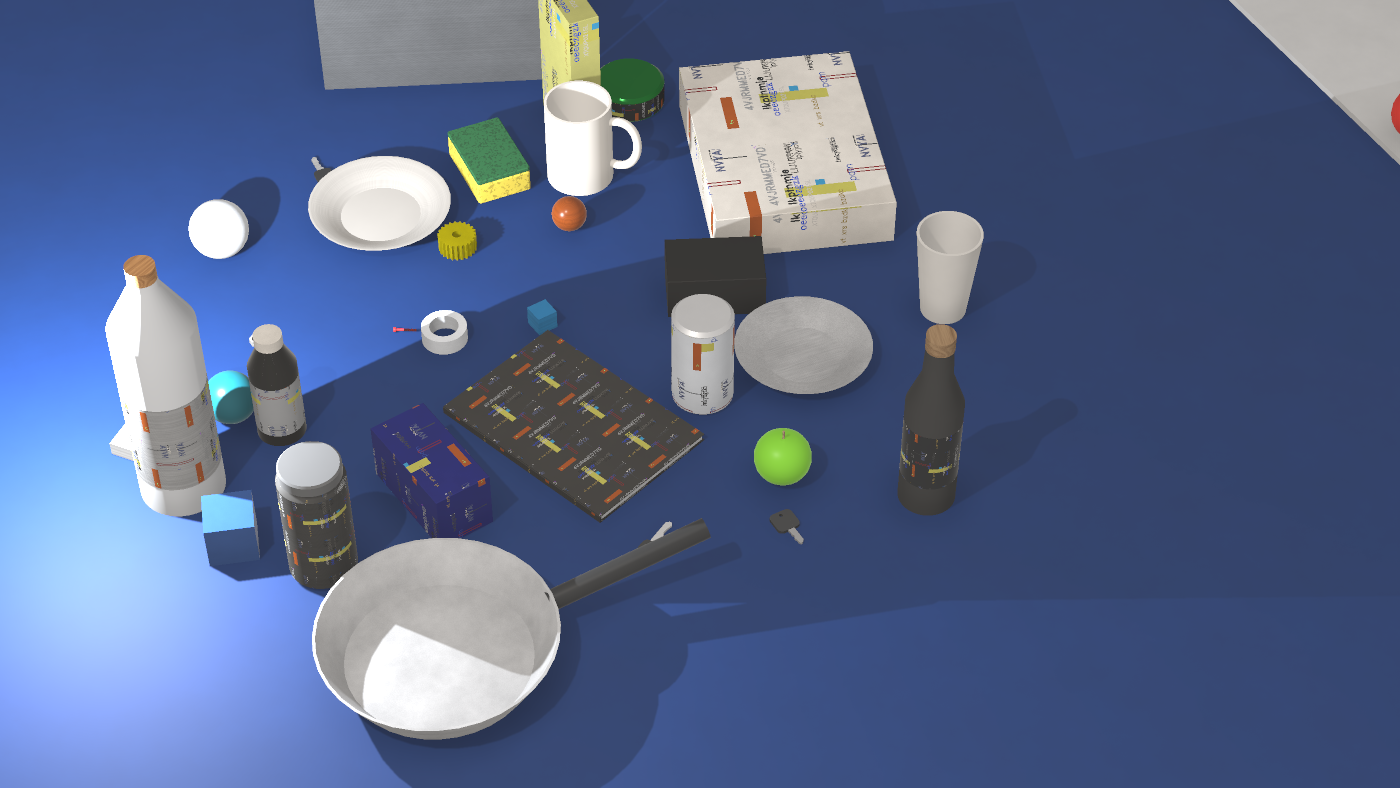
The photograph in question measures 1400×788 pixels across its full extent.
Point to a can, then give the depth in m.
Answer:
[633, 88], 3.165 m

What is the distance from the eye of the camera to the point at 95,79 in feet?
10.591

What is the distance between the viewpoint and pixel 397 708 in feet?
8.400

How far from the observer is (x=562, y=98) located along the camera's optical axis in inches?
120.76

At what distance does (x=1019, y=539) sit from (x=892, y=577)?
0.142 metres

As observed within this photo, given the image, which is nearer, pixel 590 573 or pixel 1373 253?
pixel 590 573

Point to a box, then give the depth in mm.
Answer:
(716, 271), 2917 mm

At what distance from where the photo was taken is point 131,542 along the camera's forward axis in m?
2.711

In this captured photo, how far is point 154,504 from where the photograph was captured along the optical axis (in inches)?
107.60

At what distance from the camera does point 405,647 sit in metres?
2.612

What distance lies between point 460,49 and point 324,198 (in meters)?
0.272

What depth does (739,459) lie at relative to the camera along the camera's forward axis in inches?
110.02

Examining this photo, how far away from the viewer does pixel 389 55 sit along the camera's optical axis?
318.7 centimetres

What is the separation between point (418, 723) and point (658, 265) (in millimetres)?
683

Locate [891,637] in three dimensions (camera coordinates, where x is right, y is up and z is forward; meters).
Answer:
(0.189, -0.240, 2.628)

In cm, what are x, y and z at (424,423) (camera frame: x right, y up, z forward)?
(-28.3, -3.0, 273.3)

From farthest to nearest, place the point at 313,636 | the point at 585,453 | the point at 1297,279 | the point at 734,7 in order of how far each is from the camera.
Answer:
the point at 734,7
the point at 1297,279
the point at 585,453
the point at 313,636

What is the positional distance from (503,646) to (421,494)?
0.184 m

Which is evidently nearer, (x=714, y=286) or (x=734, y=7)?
(x=714, y=286)
